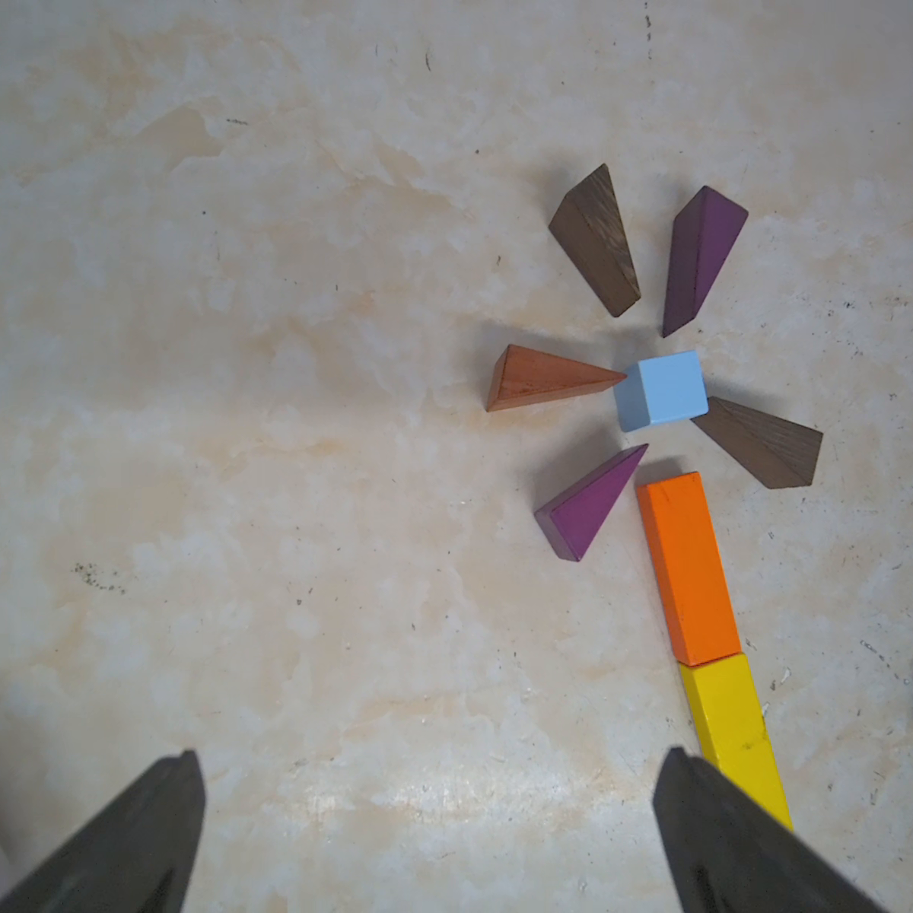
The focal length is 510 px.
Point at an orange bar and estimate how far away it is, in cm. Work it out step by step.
Pixel: (674, 502)
Edge pixels: (657, 578), (721, 563)
Span in the image = √((721 − 657)² + (578 − 563)²) = 66 px
Real span ≈ 3.2 cm
Distance = focal length × real span ÷ span in the image = 510 × 3.2 ÷ 66 = 24.7 cm
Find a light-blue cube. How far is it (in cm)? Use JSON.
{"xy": [659, 394], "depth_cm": 24.2}
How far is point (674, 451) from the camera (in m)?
0.27
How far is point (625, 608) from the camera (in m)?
0.27
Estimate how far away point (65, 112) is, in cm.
25.7
